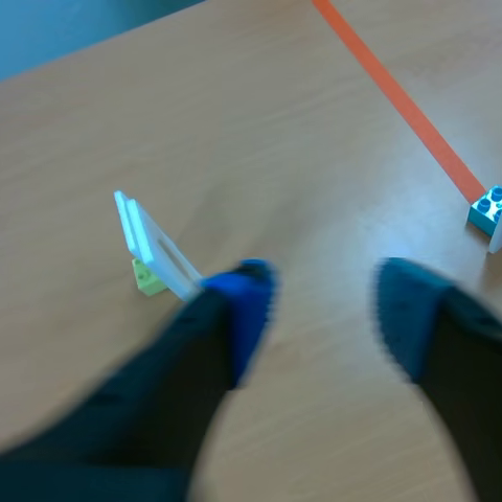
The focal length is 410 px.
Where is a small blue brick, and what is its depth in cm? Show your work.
Location: (484, 211)
Endpoints: (479, 227), (495, 186)
Span in pixels = sqrt((495 - 479)^2 + (227 - 186)^2) = 44 px
Physical span: about 3.5 cm
Distance = focal length * physical span / span in pixels = 410 * 3.5 / 44 = 32.6 cm
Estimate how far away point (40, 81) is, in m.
0.531
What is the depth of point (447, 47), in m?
0.444
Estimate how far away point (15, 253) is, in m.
0.413
